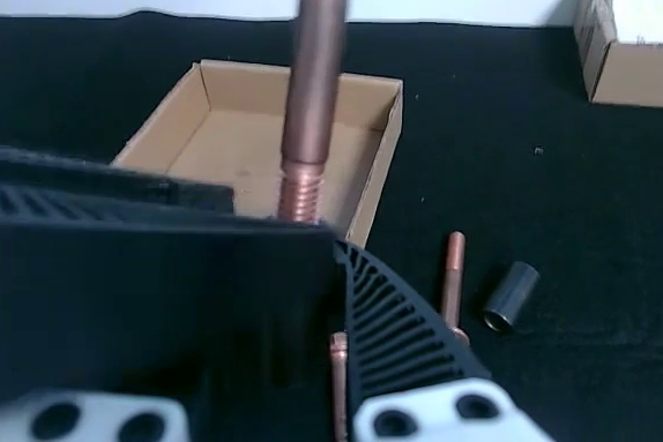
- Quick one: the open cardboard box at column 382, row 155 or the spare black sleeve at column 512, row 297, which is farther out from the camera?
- the open cardboard box
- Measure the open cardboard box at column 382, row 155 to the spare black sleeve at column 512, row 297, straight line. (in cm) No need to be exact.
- roughly 11 cm
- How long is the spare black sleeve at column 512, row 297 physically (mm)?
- roughly 39 mm
